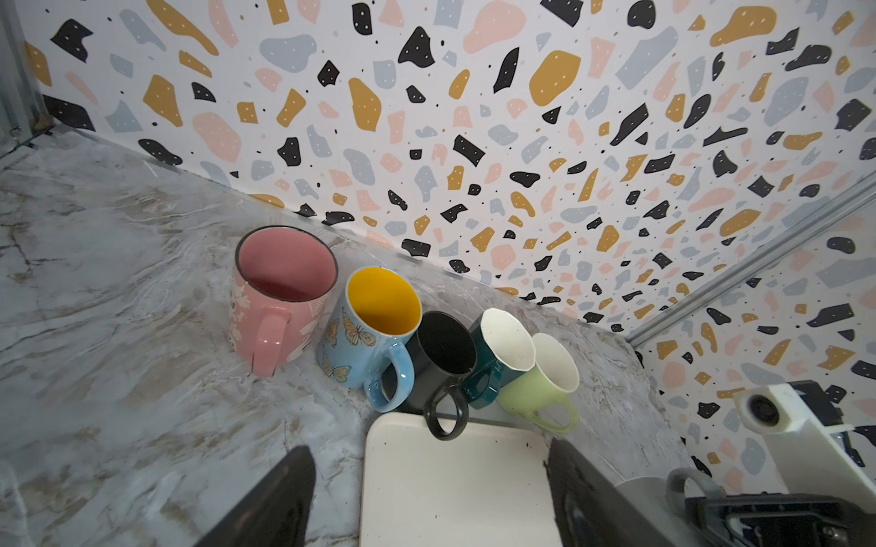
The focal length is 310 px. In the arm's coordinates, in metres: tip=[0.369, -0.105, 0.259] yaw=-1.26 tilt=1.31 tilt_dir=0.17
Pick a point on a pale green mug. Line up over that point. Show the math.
Pale green mug: at (539, 384)
Spot straight below the gripper: below the picture
Gap right in the picture ≈ 0.244 m
Gap up in the picture ≈ 0.172 m
Picture right, in the arm's axes = (cos(yaw), sin(yaw)) = (cos(-1.26), sin(-1.26)) = (0.306, -0.952)
Picture up, in the arm's axes = (-sin(yaw), cos(yaw)) = (0.952, 0.306)
Move = gap right × picture right + gap up × picture up = 0.244 × (0.306, -0.952) + 0.172 × (0.952, 0.306) = (0.238, -0.180) m
Target = tip + move = (0.369, -0.105) + (0.238, -0.180) = (0.607, -0.285) m
Length of the move = √(0.238² + (-0.180)²) = 0.298 m
Already lined up (within 0.02 m)? 0.298 ≥ 0.02, so no
